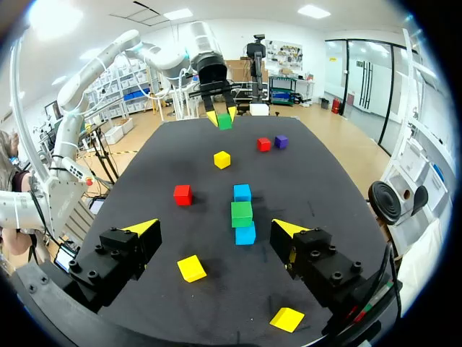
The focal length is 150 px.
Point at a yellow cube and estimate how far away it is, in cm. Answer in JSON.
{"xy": [191, 269], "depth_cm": 17.2}
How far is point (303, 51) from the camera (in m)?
3.097
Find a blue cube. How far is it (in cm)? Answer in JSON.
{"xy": [246, 235], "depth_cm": 21.5}
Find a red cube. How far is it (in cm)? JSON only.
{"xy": [183, 193], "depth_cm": 29.0}
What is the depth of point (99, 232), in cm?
23.7
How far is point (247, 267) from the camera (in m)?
0.197
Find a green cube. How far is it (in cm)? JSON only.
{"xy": [241, 210], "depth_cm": 21.8}
